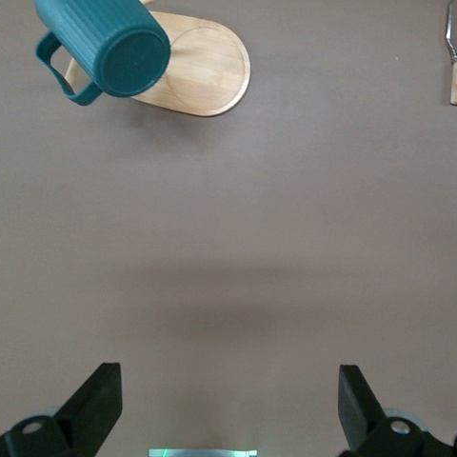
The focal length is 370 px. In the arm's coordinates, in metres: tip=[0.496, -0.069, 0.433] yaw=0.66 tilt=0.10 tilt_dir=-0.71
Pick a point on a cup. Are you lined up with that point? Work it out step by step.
Cup: pixel (110, 49)
Where the gripper would land: (243, 219)
Gap right in the picture ≈ -0.101 m
Gap up in the picture ≈ 0.185 m
Picture right, in the arm's axes = (cos(yaw), sin(yaw)) = (cos(0.66), sin(0.66)) = (0.790, 0.613)
Picture up, in the arm's axes = (-sin(yaw), cos(yaw)) = (-0.613, 0.790)
Move = gap right × picture right + gap up × picture up = -0.101 × (0.790, 0.613) + 0.185 × (-0.613, 0.790) = (-0.193, 0.084) m
Target = tip + move = (0.496, -0.069) + (-0.193, 0.084) = (0.303, 0.015) m
Length of the move = √((-0.193)² + 0.084²) = 0.210 m
Lined up (within 0.02 m)? 0.210 ≥ 0.02, so no
